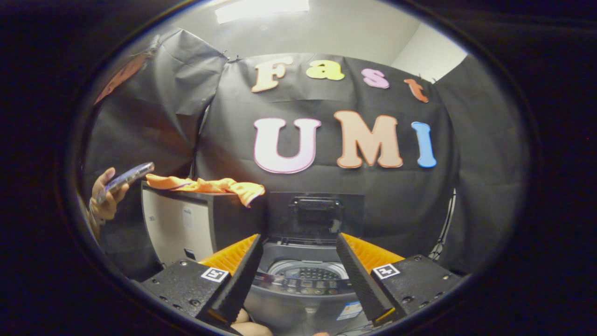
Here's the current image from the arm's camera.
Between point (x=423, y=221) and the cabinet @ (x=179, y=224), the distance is 973mm.
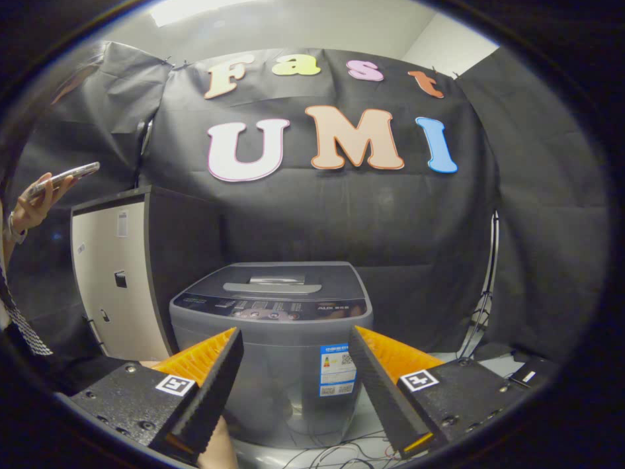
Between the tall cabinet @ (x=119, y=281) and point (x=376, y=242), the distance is 722mm.
